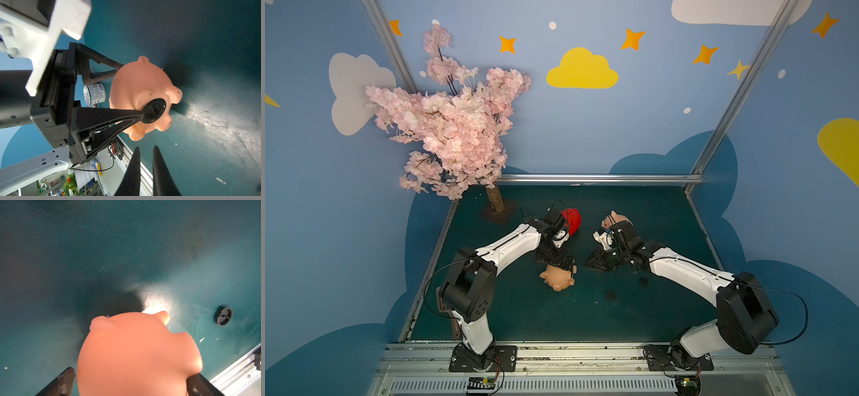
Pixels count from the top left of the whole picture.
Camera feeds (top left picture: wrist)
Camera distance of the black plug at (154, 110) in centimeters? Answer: 15.3 centimeters.
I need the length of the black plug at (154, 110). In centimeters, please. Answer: Somewhere around 4.2 centimeters.
